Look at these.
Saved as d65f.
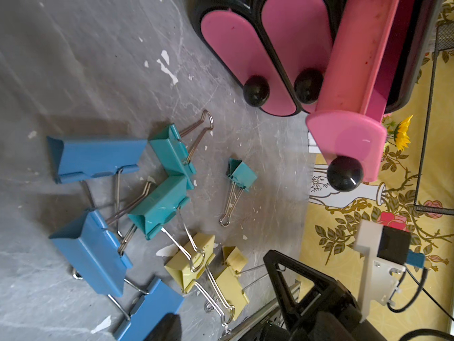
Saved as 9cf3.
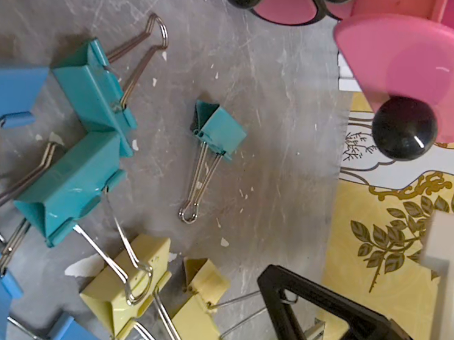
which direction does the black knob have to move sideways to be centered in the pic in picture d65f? Left.
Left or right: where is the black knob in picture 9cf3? Right.
